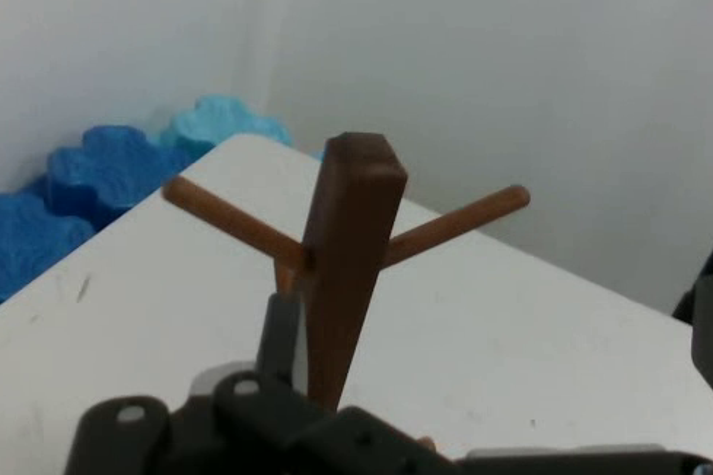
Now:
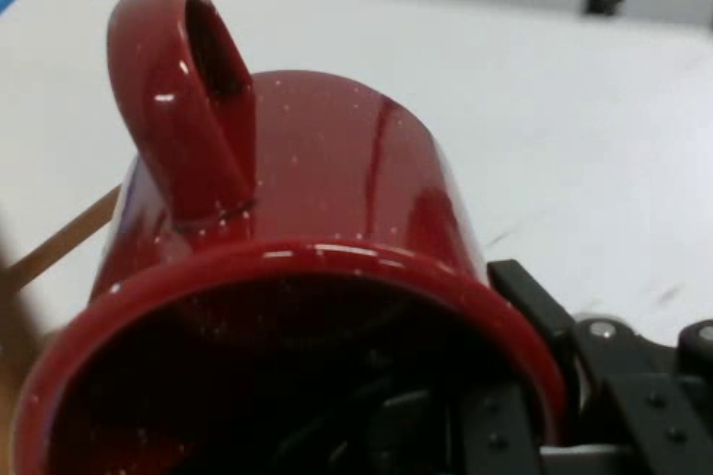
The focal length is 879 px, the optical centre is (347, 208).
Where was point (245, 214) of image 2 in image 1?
out of view
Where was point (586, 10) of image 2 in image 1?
[676, 312]
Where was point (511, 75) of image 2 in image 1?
[633, 369]
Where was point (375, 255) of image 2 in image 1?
out of view
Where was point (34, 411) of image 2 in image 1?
out of view
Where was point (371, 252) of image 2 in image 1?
out of view
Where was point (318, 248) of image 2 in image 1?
out of view
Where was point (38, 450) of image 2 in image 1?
out of view
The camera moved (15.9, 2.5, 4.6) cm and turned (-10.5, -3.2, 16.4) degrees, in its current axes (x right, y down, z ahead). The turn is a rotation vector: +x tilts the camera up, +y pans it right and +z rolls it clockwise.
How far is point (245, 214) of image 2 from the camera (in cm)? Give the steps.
Same point in image 1: out of view, so can't triangulate
Estimated depth: about 13.3 cm
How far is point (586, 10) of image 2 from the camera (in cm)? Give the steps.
Same point in image 1: (676, 312)
Lens distortion: small
With the camera's turn undone = (676, 312) rotated by (10.5, 3.2, -16.4) degrees = (728, 46)
Parallax in x = 728 - 586 = 142 px
Pixels from centre = 728 - 347 = 381 px
Depth = (focal length * move right - pixels from centre * move ahead) / parallax = (879 * 15.9 - 381 * 4.6) / 142 = (13976.1 - 1752.6) / 142 = 12223.5 / 142 = 86.1 cm
